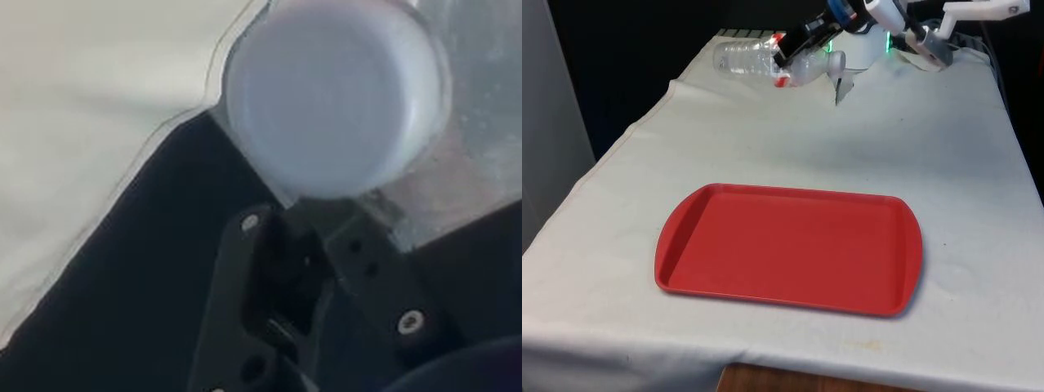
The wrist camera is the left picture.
How much distance separates the camera from the surface at (1, 189) in centimetres? Just the number. 69.5
the surface at (146, 317) or the surface at (1, 95) nearer to camera surface at (1, 95)
Depth to the surface at (66, 352), please. Answer in centimetres. Just the number. 110.9
What is the distance between the camera and the surface at (120, 358) in centimetres? Just the number. 114.2
Please compute the straight-line distance between the surface at (66, 352) and the surface at (85, 94). Answer in centimetres. Just the number. 51.8
What is the distance between the camera and the surface at (85, 94) in centimetres? Just the number. 65.5
Range to the surface at (149, 318) in centimetres? Just the number. 119.7
Any idea how far the surface at (146, 317) is from the surface at (1, 189) in centimetres? Just the number. 52.1
